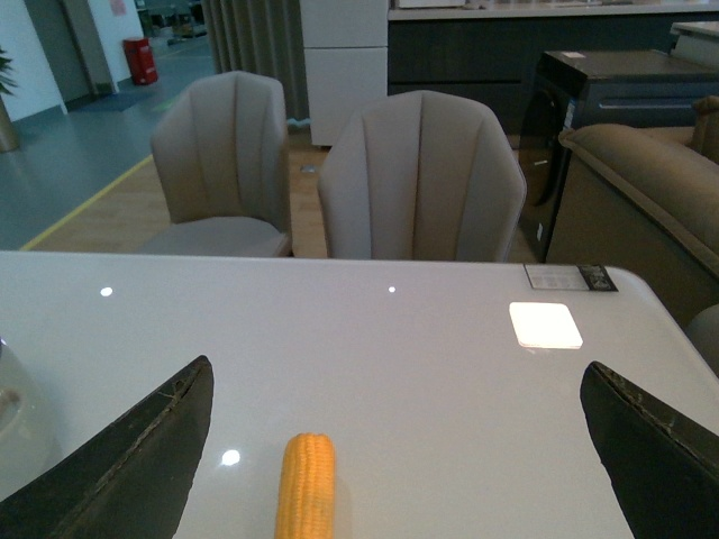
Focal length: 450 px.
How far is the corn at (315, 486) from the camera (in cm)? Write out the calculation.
Real size ≈ 4.8 cm
Edges: (280, 485), (334, 487)
Size in the image = √((334 - 280)² + (487 - 485)²) = 54 px
Distance = focal length × real size / size in the image = 450 × 4.8 / 54 = 40.0 cm
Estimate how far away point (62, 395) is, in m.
0.556
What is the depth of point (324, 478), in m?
0.395
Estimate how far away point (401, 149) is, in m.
1.034
